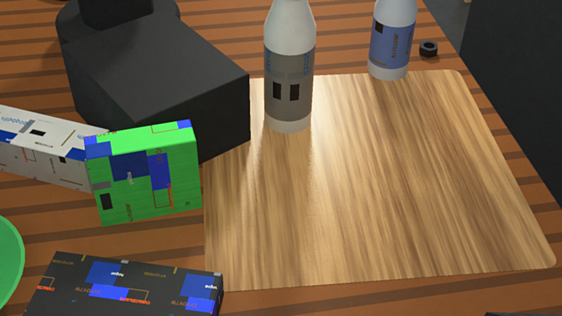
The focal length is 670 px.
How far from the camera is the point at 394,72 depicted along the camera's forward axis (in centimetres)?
70.8

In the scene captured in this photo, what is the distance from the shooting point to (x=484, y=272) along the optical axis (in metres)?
0.525

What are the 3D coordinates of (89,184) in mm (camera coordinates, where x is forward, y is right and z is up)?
(575, -165, -23)

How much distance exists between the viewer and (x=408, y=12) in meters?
0.663

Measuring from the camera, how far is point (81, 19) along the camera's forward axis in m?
0.732

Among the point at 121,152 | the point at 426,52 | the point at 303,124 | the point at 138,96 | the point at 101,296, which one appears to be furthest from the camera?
the point at 426,52

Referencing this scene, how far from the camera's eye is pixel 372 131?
65.1cm

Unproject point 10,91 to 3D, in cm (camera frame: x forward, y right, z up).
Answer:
(69.2, -28.1, 6.9)

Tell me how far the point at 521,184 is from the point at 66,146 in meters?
0.403

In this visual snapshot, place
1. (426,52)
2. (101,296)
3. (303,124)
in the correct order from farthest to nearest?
(426,52) → (303,124) → (101,296)

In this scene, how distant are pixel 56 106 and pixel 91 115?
0.070 metres

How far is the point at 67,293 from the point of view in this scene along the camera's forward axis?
0.474m

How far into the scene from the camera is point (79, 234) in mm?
549

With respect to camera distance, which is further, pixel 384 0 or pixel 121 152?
pixel 384 0

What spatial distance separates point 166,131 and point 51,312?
0.523 ft

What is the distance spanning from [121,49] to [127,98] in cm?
7.6

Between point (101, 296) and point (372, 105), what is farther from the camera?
point (372, 105)

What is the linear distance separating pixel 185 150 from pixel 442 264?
0.223m

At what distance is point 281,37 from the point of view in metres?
0.577

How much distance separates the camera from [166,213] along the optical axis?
564 mm

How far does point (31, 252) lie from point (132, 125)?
130mm

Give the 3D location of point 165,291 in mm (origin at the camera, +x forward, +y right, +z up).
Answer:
(476, -82, -96)
